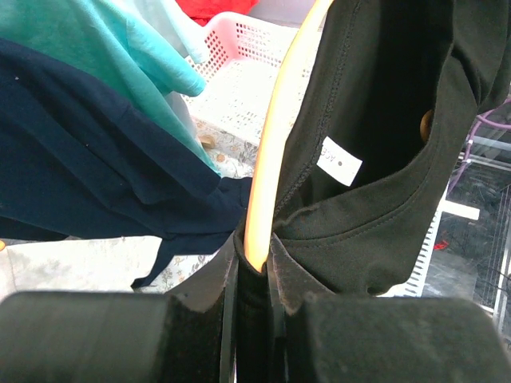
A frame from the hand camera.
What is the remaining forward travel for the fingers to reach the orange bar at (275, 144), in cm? 0.6 centimetres
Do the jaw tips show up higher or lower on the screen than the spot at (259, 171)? Lower
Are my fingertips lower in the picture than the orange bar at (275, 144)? Yes
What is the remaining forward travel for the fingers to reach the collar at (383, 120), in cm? 8.1 centimetres
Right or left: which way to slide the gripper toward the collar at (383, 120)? Right
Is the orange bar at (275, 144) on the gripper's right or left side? Right
